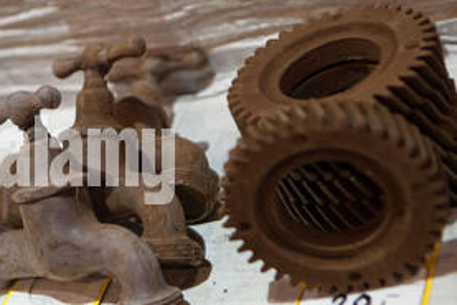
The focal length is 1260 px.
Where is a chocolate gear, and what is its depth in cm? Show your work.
Pixel: (368, 164)
Edges: (225, 178), (447, 210)
Size in the image = sqrt((447 - 225)**2 + (210 - 178)**2) = 224 px
Real size ~ 8.6 cm
Depth = focal length * real size / size in the image = 1260 * 8.6 / 224 = 48.4 cm
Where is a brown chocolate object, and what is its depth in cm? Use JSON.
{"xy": [66, 236], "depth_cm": 54.1}
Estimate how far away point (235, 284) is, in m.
0.548
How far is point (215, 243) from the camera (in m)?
0.575
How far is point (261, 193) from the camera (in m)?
0.495
